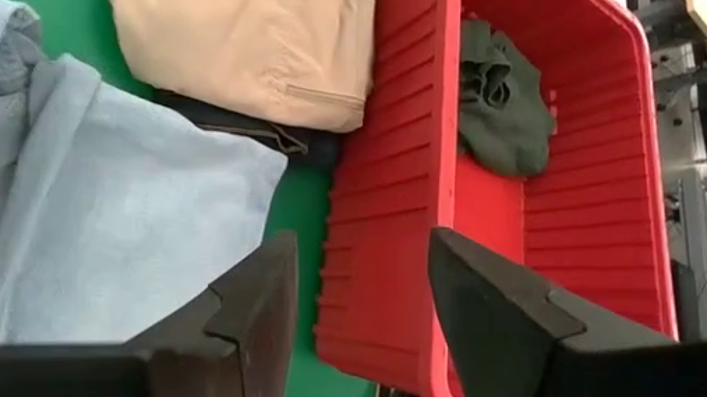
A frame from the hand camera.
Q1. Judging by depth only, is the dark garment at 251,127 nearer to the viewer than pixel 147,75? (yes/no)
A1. no

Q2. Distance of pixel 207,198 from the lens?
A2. about 43.2 cm

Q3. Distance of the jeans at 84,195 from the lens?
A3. about 36.0 cm

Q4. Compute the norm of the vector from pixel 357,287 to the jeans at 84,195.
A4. about 27.4 cm

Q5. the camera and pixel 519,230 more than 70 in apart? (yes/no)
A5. no

